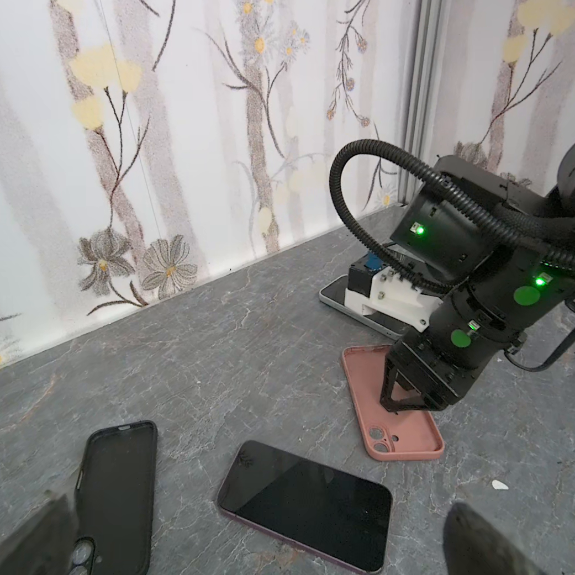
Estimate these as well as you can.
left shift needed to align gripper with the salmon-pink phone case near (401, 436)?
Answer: No
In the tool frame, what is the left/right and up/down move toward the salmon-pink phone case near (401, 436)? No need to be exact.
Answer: 15 centimeters to the right and 19 centimeters down
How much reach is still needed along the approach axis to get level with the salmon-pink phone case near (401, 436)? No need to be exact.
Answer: 22 centimeters
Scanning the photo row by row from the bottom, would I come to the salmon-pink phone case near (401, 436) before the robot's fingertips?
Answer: No
